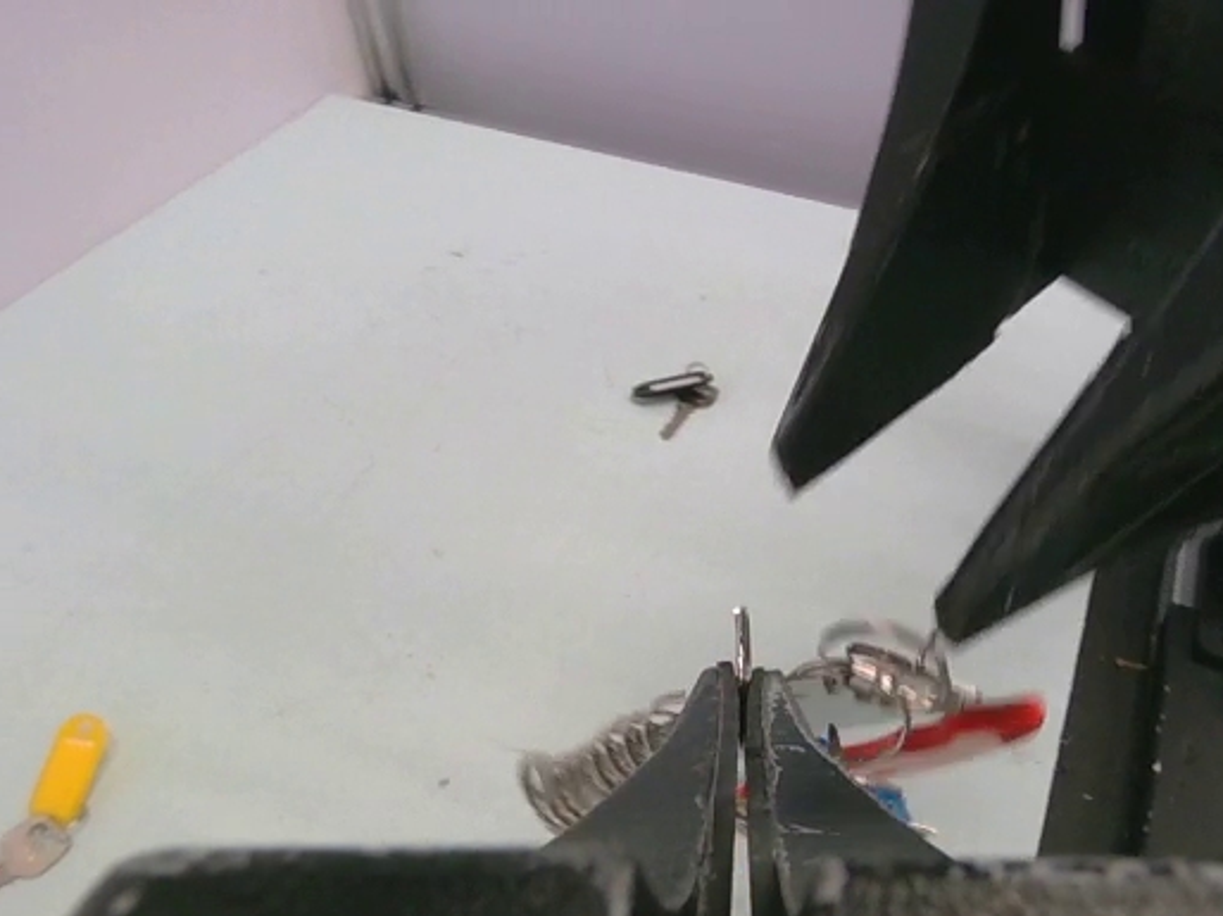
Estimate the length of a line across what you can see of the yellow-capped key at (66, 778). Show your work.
Physical size ~ 4.3 cm
Endpoints: (52, 817), (91, 715)
Size in pixels = sqrt((91 - 52)**2 + (817 - 715)**2) = 109 px
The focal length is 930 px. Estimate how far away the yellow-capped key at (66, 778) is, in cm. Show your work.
Distance from the camera = focal length * physical size / size in pixels = 930 * 4.3 / 109 = 36.7 cm
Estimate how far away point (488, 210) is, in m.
0.69
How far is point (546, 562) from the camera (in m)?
0.48
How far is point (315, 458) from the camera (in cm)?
52.0
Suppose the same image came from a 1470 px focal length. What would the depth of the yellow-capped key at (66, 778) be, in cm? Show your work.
Distance from the camera = focal length * physical size / size in pixels = 1470 * 4.3 / 109 = 58.0 cm
